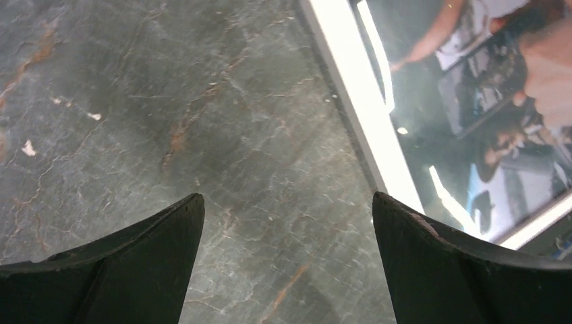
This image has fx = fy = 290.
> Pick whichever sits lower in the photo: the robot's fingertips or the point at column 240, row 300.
The point at column 240, row 300.
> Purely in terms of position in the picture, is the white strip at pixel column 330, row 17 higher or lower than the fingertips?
Higher.
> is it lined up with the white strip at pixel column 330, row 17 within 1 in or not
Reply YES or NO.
NO.
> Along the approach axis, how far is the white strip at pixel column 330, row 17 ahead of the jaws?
6.3 in.
